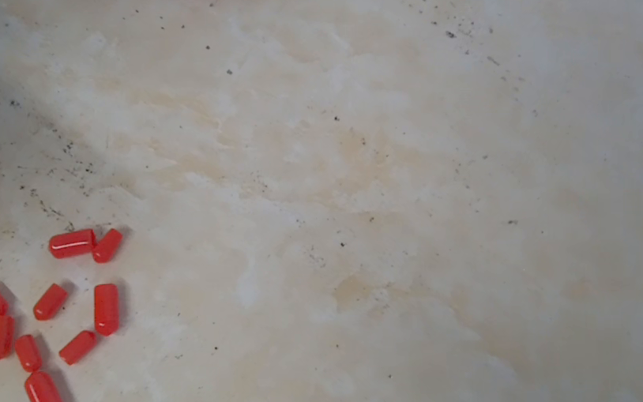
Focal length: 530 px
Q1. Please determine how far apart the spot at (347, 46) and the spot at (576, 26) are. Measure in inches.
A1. 5.6 inches

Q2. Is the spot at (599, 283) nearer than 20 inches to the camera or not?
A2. yes

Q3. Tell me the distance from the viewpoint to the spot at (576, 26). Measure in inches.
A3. 13.9 inches

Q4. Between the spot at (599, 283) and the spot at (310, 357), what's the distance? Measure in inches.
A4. 6.0 inches

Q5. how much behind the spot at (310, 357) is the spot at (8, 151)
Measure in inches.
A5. 1.7 inches

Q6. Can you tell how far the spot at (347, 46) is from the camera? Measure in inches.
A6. 13.4 inches

